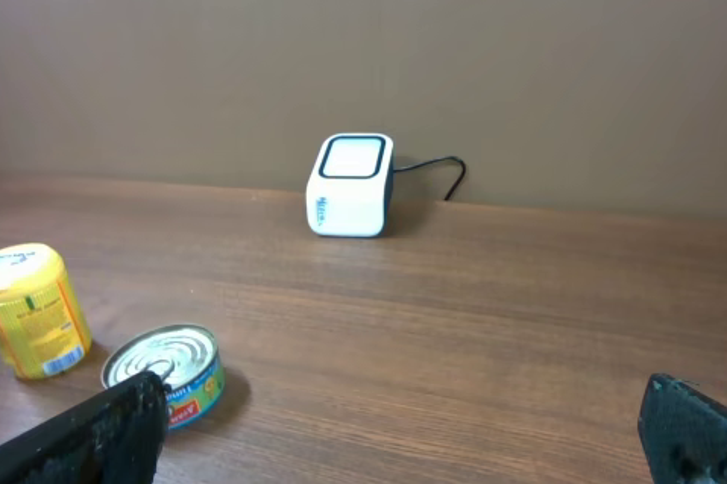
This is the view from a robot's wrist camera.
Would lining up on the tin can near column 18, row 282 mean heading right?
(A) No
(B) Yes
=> (A) No
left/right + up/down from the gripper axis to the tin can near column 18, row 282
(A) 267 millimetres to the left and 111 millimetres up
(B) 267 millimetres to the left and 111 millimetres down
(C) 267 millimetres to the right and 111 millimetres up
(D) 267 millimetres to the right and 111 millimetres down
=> (B) 267 millimetres to the left and 111 millimetres down
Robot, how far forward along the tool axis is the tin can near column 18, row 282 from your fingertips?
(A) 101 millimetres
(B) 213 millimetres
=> (B) 213 millimetres
